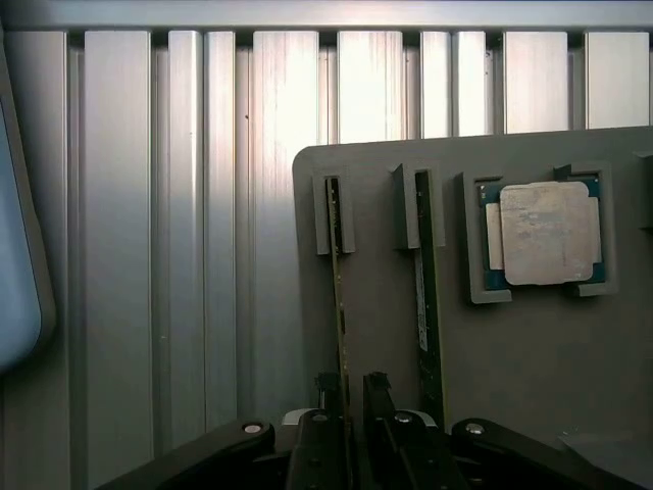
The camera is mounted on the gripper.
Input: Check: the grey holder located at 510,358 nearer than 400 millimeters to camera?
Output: Yes
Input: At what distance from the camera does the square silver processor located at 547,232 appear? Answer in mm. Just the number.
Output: 169
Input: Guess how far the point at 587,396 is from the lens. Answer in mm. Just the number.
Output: 184
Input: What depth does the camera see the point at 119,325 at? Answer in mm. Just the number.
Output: 188
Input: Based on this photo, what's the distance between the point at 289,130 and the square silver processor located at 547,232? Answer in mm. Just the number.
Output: 123
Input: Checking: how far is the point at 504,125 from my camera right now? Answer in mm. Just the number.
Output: 191
